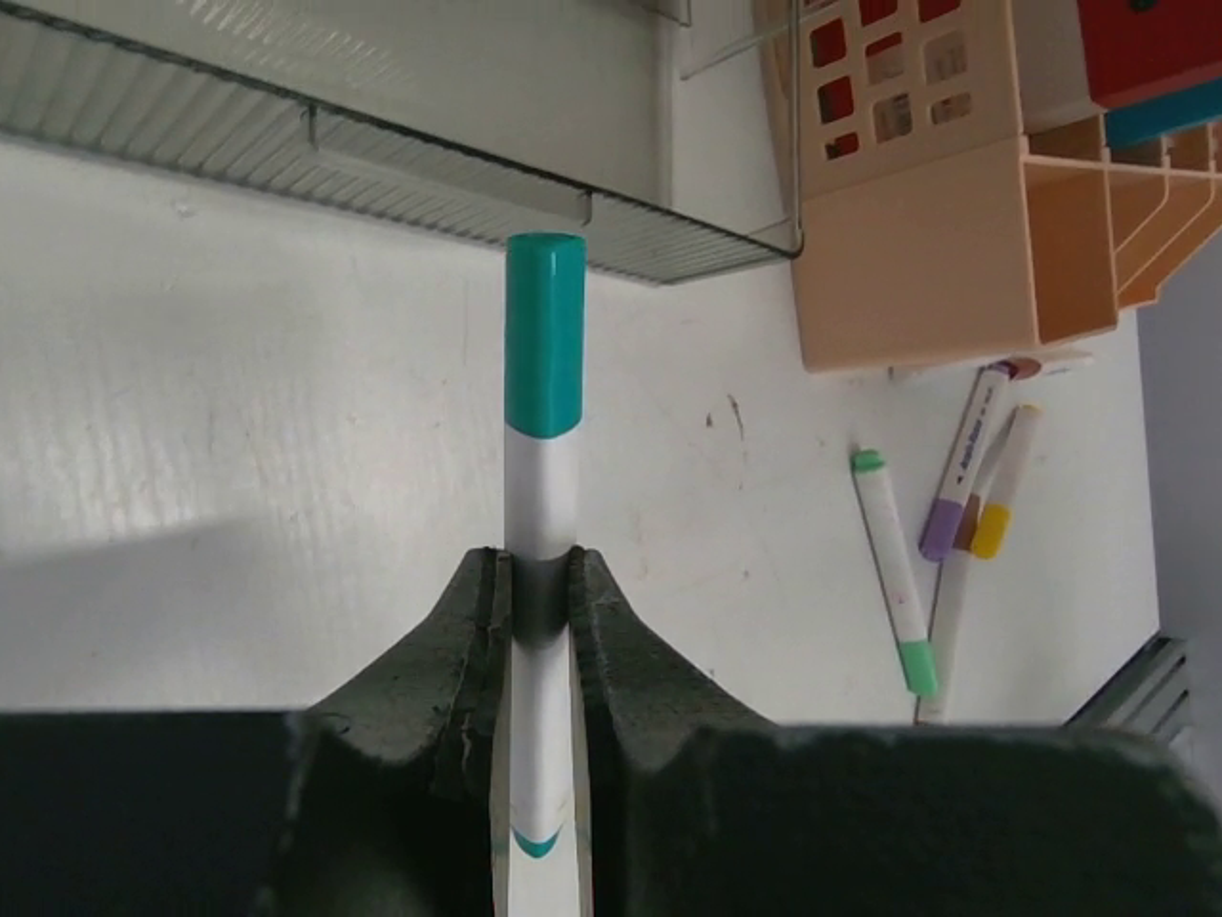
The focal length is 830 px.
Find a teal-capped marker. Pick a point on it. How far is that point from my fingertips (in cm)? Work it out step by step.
Where the fingertips would meet: pixel (544, 570), depth ≈ 14.9 cm
Teal-capped marker: pixel (545, 363), depth ≈ 12.1 cm
Forward = object depth - fingertip depth = 12.1 - 14.9 = -2.8 cm
Right of the fingertips ≈ 0.0 cm
Down from the fingertips ≈ -3.3 cm
Total distance = sqrt(forward^2 + right^2 + down^2) = sqrt((-2.8)^2 + 0.0^2 + (-3.3)^2) = 4.3 cm
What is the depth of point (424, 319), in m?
0.228
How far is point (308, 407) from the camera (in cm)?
20.6
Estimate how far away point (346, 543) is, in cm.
21.2
